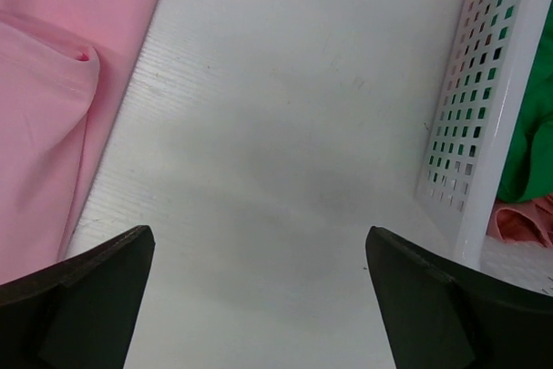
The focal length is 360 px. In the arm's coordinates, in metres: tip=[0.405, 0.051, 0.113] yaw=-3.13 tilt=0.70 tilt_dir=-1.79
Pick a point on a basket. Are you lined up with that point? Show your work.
Basket: pixel (480, 103)
Spot straight below the gripper: (232, 187)
Offset right in the picture ~ 0.129 m
Offset up in the picture ~ 0.055 m
Picture right, in the arm's axes = (cos(yaw), sin(yaw)) = (cos(-3.13), sin(-3.13)) = (-1.000, -0.012)
Picture up, in the arm's axes = (-sin(yaw), cos(yaw)) = (0.012, -1.000)
Move = offset right * picture right + offset up * picture up = 0.129 * (-1.000, -0.012) + 0.055 * (0.012, -1.000) = (-0.128, -0.057) m
New position = tip + move = (0.405, 0.051) + (-0.128, -0.057) = (0.277, -0.006) m
Length of the move = sqrt((-0.128)**2 + (-0.057)**2) = 0.140 m
Lined up (within 0.02 m)? 0.140 >= 0.02, so no
